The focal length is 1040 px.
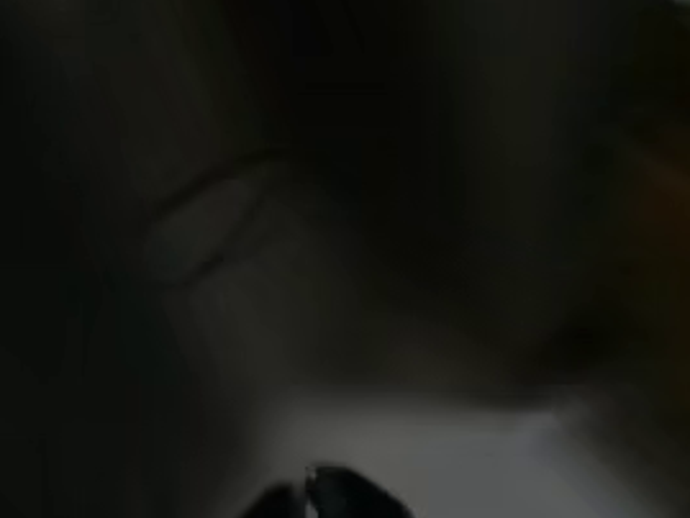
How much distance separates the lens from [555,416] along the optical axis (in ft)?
3.32

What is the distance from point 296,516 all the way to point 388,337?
30.79 inches

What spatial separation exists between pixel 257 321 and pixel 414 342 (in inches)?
5.53

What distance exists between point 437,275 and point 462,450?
239 millimetres

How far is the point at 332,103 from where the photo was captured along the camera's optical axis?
84.0 centimetres

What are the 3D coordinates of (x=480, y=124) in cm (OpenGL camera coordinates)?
(10.3, 10.4, -83.4)

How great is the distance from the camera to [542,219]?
2.736ft

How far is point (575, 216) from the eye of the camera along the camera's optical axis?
83.5 cm

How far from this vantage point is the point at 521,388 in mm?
965

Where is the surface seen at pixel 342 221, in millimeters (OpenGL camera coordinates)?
(-4, 29, -838)

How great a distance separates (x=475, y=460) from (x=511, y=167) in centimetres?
31.1

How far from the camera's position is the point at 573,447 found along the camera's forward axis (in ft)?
3.27

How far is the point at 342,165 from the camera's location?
83.9cm

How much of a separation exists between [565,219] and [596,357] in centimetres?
14.9

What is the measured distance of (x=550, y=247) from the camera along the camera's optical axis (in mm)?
837

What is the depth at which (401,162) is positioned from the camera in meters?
0.84

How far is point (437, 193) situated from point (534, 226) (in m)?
0.08

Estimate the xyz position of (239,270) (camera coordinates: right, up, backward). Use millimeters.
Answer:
(-85, -9, -824)
